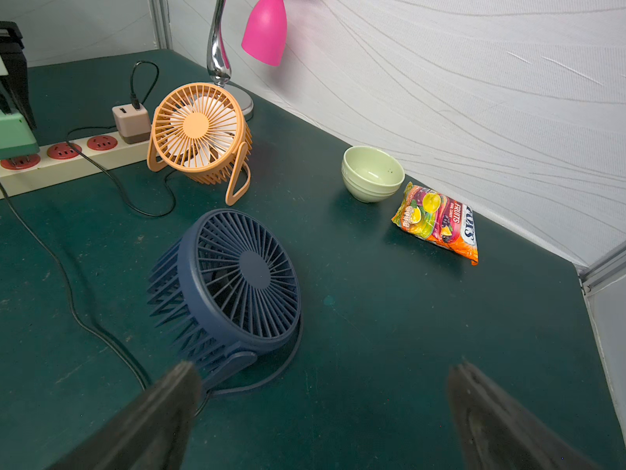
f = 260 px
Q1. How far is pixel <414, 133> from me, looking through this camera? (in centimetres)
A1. 57.4 centimetres

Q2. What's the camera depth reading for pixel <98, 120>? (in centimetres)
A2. 49.2 centimetres

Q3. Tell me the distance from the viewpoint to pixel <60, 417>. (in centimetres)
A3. 22.5 centimetres

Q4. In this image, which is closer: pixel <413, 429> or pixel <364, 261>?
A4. pixel <413, 429>

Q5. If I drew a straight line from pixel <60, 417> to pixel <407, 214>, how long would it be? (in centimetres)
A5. 47.7 centimetres

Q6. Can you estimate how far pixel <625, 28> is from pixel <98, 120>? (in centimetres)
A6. 87.2 centimetres

